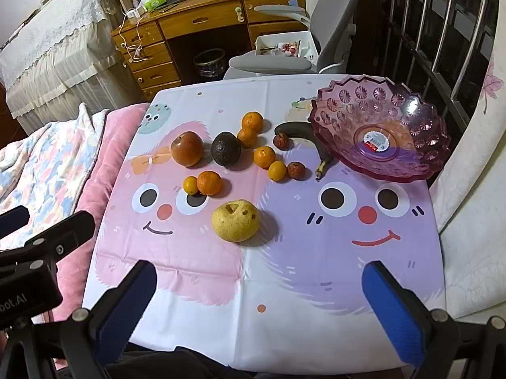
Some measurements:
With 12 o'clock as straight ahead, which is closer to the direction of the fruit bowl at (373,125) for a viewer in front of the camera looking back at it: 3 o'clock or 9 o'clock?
9 o'clock.
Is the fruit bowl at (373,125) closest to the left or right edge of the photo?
Right.
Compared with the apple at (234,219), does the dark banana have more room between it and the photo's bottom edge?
Yes.
